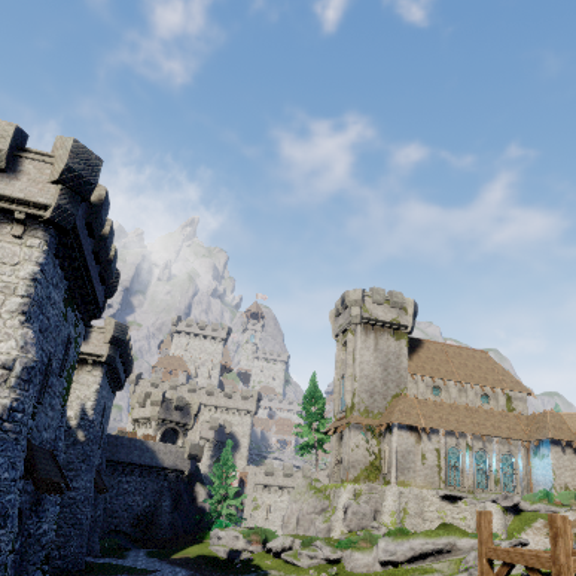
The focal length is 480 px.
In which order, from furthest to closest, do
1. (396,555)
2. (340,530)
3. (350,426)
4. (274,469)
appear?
(274,469) → (350,426) → (340,530) → (396,555)

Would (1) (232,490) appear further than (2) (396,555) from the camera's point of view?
Yes

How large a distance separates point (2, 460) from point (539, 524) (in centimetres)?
3969

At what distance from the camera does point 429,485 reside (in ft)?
138

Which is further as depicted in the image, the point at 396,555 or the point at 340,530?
the point at 340,530

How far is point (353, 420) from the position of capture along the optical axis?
1796 inches

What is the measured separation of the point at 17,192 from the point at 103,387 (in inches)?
857

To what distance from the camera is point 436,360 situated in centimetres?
5237

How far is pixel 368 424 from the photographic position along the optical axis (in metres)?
46.2

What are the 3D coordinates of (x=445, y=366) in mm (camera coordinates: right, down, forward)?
(17597, 9041, 51868)

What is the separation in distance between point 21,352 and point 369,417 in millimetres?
37048

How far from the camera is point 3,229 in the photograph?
17.2 m

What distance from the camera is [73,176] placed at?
708 inches

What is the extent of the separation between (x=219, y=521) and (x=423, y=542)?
70.6 feet

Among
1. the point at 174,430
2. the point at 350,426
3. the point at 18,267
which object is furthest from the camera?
the point at 174,430

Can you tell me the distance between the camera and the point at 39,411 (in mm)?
19221

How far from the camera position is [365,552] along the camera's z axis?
104 ft

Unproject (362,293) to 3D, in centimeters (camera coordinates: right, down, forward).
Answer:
(802, 96, 5098)

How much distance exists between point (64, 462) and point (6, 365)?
65.8 feet

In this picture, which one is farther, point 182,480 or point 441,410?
point 182,480

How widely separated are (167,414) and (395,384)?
2788cm

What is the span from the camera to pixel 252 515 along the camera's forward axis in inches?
2643

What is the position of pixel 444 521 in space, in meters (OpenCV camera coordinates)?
(13.82, 20.75, 39.59)
